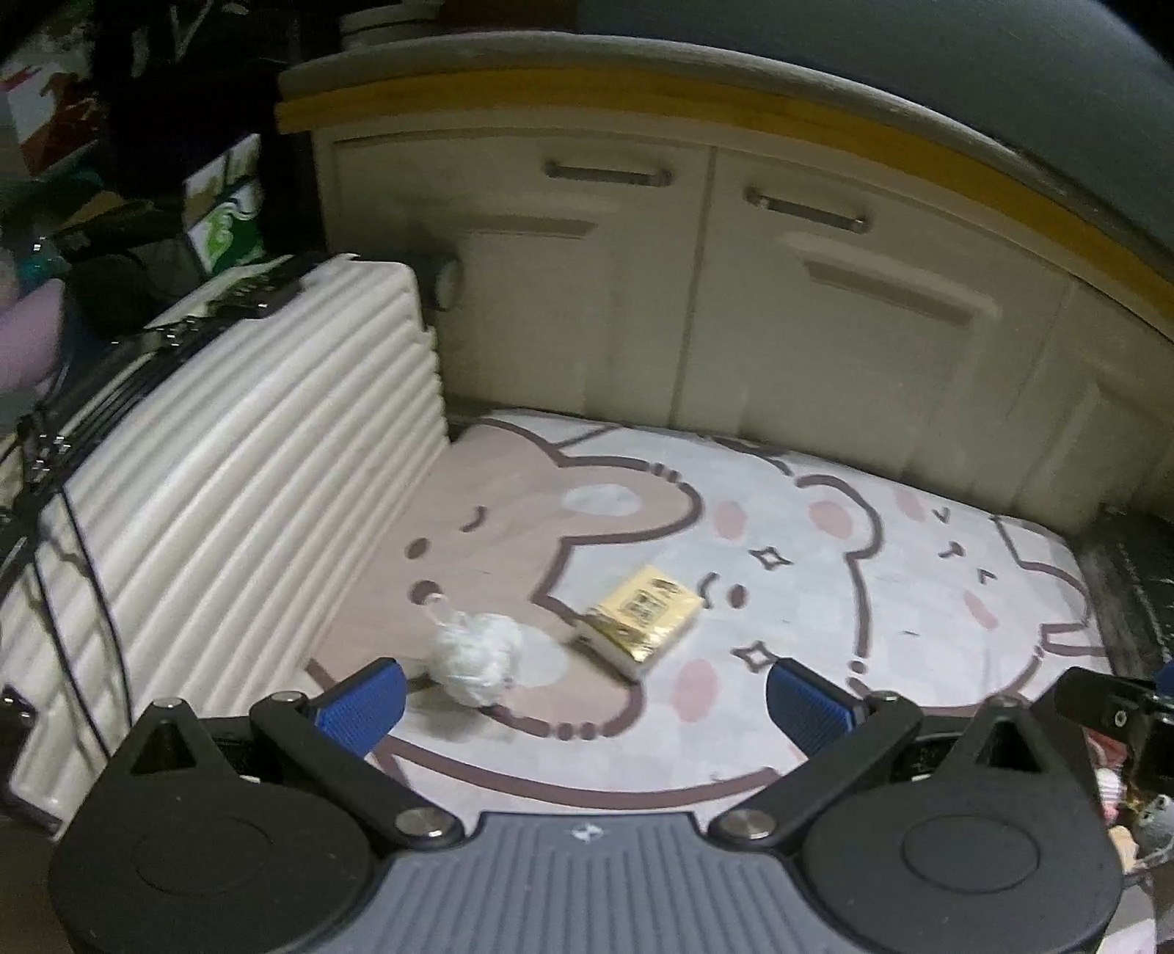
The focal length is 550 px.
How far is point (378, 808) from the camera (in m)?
0.063
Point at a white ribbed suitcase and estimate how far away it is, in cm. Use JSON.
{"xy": [221, 476], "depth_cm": 25.1}
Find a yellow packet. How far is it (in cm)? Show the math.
Pixel: (643, 610)
Endpoints: (602, 657), (671, 579)
Span in the image = sqrt((671 - 602)^2 + (657 - 579)^2) = 104 px
Real span: about 7.4 cm
Depth = focal length * real span / span in the image = 550 * 7.4 / 104 = 39.1 cm
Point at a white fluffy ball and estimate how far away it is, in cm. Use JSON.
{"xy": [474, 657], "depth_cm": 30.2}
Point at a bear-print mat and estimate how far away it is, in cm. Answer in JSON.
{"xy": [844, 588], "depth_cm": 42.3}
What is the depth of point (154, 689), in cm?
21.4
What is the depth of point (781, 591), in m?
0.418
